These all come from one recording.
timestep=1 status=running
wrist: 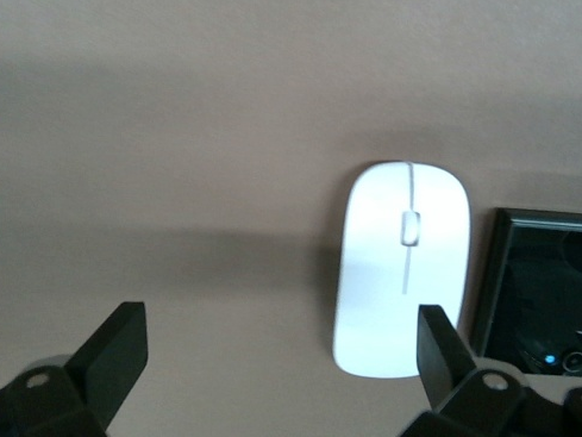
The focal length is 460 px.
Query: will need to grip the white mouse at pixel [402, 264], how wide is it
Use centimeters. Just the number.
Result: 5.7
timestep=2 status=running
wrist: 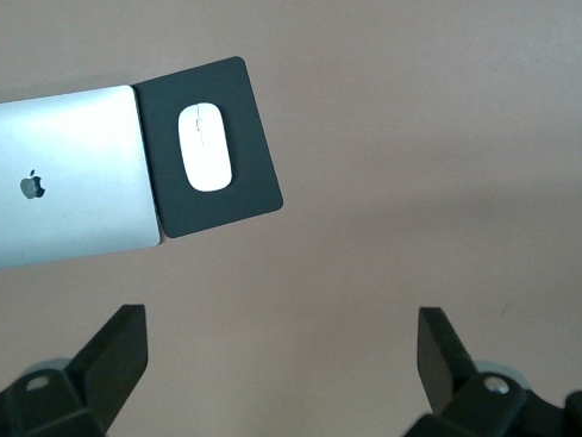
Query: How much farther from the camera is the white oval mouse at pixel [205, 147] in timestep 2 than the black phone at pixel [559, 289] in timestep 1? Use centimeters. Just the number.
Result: 36.4
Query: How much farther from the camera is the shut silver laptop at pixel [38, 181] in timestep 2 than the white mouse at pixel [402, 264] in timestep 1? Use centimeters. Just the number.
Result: 38.1
